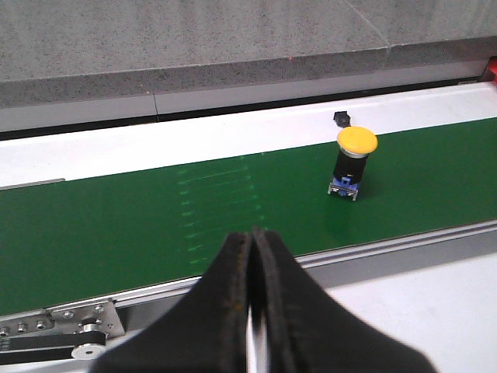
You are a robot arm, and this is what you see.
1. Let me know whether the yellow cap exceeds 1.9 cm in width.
Yep
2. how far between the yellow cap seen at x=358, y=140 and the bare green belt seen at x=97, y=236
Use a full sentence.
The direct distance between the yellow cap seen at x=358, y=140 and the bare green belt seen at x=97, y=236 works out to 26.8 cm.
